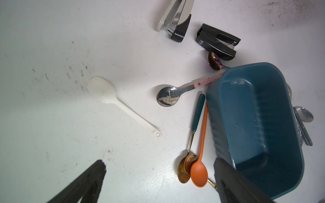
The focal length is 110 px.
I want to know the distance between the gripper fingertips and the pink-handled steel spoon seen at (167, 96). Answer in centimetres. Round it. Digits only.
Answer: 15
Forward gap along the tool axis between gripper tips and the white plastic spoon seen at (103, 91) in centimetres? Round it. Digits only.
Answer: 16
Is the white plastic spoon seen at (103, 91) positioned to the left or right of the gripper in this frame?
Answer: left
